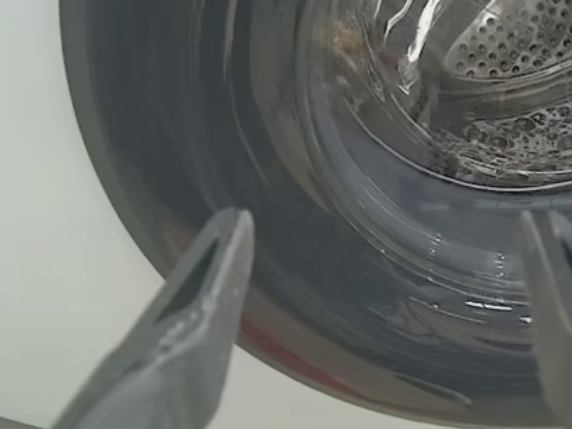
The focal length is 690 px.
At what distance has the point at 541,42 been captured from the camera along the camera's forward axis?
0.361 m

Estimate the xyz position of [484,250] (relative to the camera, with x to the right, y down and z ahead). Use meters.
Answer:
(0.126, 0.023, 0.421)

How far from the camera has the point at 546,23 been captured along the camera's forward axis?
0.352m

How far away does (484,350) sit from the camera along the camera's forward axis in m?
0.429

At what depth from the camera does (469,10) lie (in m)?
0.350

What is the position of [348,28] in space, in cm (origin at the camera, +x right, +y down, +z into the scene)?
(3.2, -9.4, 34.2)

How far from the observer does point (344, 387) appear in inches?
17.28

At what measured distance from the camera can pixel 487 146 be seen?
1.329 feet

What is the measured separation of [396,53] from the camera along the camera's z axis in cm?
36.4

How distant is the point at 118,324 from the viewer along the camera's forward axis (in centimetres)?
46.4

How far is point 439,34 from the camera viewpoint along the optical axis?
0.360m
